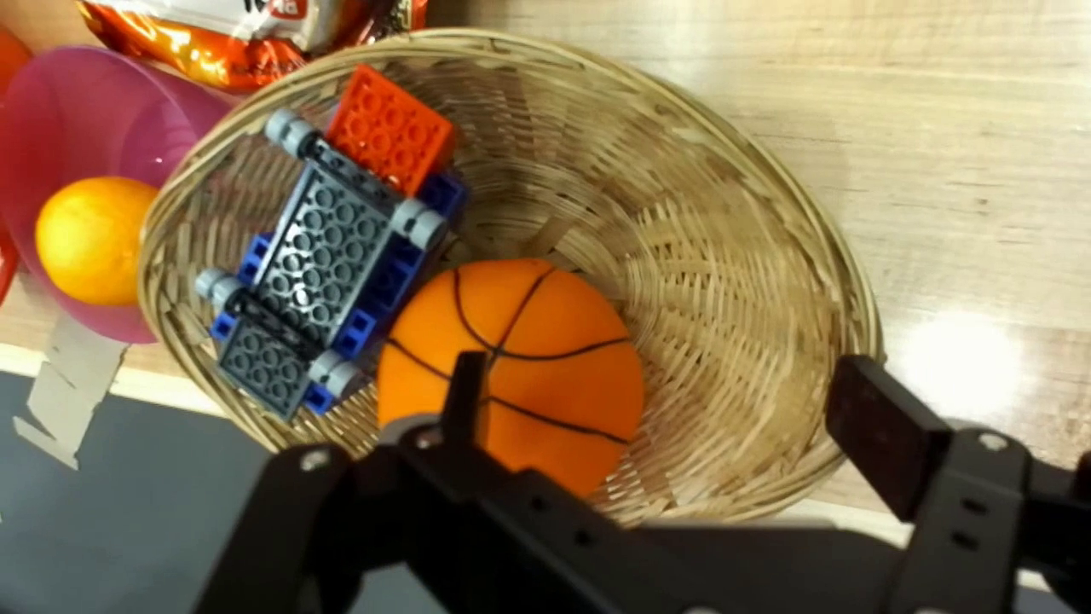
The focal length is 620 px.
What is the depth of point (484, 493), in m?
0.091
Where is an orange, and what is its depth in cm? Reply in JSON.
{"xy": [95, 240], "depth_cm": 24.9}
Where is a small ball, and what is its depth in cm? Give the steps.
Pixel: (554, 341)
Opposite edges: (396, 324), (643, 406)
Size in the image = √((643 - 396)² + (406 - 324)²) = 260 px
Real size ≈ 7.9 cm
Distance from the camera = focal length · real size / size in the image = 620 · 7.9 / 260 = 18.8 cm
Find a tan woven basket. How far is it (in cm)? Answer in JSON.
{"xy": [750, 214], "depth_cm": 18.3}
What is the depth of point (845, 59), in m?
0.201
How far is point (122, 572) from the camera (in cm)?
190.4
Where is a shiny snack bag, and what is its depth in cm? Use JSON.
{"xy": [222, 43], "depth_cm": 22.3}
